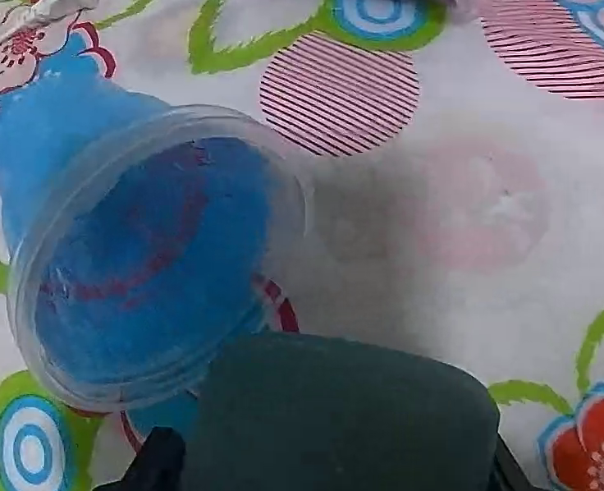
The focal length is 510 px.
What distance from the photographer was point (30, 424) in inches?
5.71

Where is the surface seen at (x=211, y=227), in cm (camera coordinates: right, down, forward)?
(-2.7, -0.6, 15.1)

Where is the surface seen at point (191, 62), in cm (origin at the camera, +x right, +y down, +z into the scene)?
(-4.3, -7.2, 18.5)

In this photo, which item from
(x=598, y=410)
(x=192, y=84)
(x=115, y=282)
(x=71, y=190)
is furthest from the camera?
(x=192, y=84)

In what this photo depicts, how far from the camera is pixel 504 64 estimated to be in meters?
0.160

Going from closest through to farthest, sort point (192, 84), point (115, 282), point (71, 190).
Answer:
point (71, 190) → point (115, 282) → point (192, 84)

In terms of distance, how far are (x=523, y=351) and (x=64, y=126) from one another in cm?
13.1

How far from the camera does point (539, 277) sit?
0.436 feet

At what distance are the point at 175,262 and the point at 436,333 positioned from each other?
0.080 m

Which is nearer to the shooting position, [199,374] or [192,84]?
[199,374]

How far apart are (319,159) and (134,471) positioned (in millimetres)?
107

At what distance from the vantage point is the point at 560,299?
13.0 centimetres

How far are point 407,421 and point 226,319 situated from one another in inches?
2.82

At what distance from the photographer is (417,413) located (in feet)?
0.281

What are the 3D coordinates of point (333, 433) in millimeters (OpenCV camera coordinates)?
(5, 32, 82)

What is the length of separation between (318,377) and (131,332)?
72mm

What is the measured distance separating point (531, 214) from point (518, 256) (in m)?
0.014

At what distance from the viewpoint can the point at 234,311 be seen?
0.472 ft

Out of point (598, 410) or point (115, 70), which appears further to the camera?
point (115, 70)

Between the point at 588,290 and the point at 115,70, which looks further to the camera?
the point at 115,70

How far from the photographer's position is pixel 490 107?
15.5cm

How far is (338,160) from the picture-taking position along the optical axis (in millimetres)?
157

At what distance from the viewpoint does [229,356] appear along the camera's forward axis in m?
0.093
